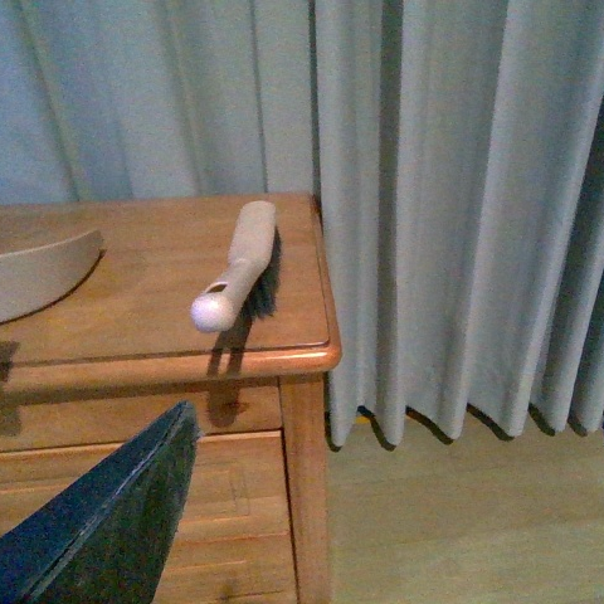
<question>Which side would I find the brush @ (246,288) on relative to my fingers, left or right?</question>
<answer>left</answer>
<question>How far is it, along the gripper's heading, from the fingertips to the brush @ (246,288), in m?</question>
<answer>approximately 0.236m</answer>
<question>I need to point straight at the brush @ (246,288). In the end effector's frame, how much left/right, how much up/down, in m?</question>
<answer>left: 0.086m and down: 0.095m</answer>
